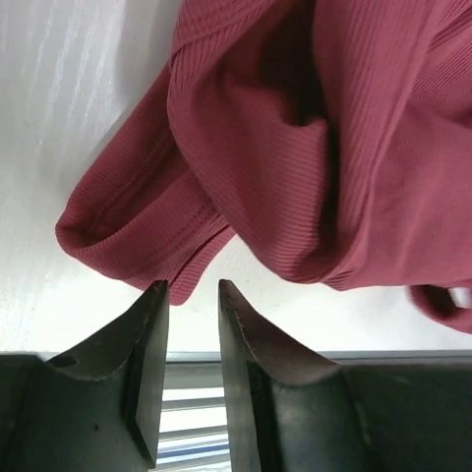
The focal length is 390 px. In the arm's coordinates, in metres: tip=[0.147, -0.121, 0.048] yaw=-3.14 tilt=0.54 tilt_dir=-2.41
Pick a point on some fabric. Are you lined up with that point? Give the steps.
Fabric: at (324, 130)
Where the gripper would land: (185, 276)
Offset right in the image ≈ 0.028 m
Offset up in the image ≈ 0.063 m
Image right, in the arm's axes = (cos(yaw), sin(yaw)) = (cos(-3.14), sin(-3.14)) = (-1.000, -0.002)
Image up, in the arm's axes = (-sin(yaw), cos(yaw)) = (0.002, -1.000)
Move = offset right × image right + offset up × image up = 0.028 × (-1.000, -0.002) + 0.063 × (0.002, -1.000) = (-0.028, -0.063) m
Target = tip + move = (0.147, -0.121) + (-0.028, -0.063) = (0.119, -0.184) m
Length of the move = √((-0.028)² + (-0.063)²) = 0.069 m
Lined up (within 0.02 m)? 0.069 ≥ 0.02, so no
